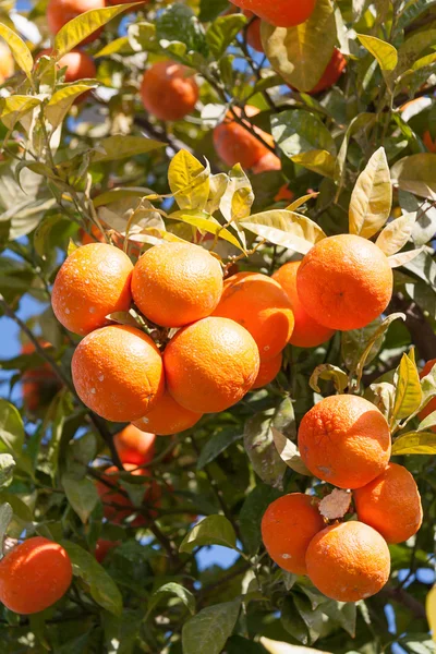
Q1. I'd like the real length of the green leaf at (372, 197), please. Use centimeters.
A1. About 7.7 centimeters

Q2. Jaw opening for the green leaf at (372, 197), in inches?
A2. About 1.3 inches

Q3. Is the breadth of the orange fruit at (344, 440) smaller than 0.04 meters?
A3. No

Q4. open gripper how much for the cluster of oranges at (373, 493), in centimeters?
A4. About 11.2 centimeters

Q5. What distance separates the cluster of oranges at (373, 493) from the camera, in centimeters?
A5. About 105.7 centimeters

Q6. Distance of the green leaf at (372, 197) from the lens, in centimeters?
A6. About 113.1 centimeters

